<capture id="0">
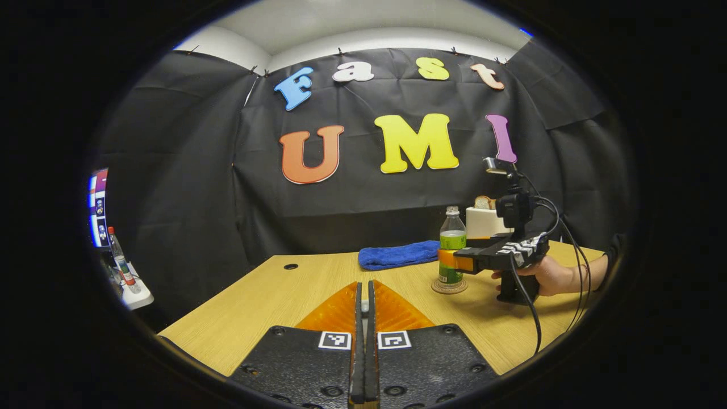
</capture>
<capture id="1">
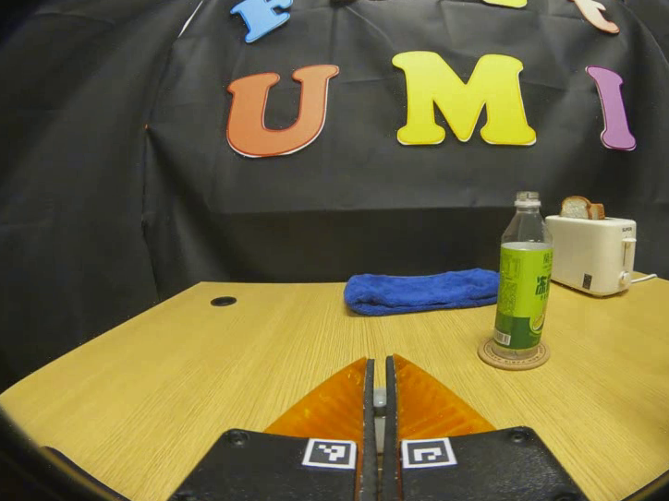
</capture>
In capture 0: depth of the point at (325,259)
The point at (325,259) sits about 64.4 centimetres away.
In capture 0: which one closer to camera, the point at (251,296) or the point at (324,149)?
The point at (251,296), it seems.
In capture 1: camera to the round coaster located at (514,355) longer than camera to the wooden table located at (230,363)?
no
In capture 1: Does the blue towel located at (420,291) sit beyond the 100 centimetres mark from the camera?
no
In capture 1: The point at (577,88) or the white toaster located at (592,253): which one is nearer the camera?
The white toaster located at (592,253) sits closer.
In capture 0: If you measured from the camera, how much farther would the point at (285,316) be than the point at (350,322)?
That's about 18.4 centimetres.
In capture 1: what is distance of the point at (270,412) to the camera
The point at (270,412) sits about 21.9 centimetres away.
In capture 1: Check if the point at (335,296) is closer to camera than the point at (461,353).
no
